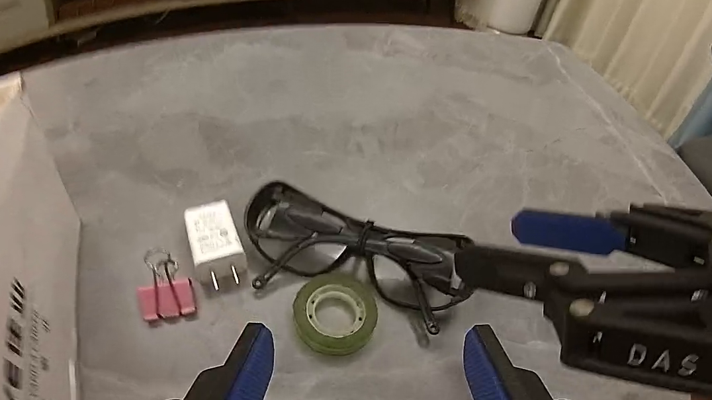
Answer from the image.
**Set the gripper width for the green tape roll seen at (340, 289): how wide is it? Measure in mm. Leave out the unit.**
49

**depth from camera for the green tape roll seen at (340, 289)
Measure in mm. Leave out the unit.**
241

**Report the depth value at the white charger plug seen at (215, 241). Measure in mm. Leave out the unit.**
228

